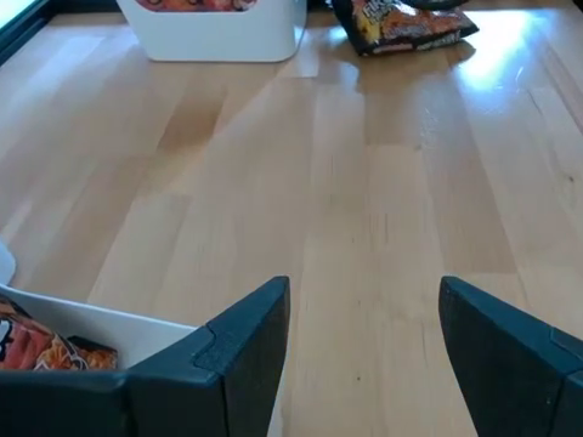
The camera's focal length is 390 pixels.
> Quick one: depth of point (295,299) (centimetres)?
25.3 centimetres
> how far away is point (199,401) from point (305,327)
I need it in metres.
0.193 metres
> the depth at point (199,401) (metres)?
0.052 metres
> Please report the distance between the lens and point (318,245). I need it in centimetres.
28.0 centimetres
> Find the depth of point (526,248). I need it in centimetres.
25.8 centimetres
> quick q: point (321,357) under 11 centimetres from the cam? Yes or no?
no
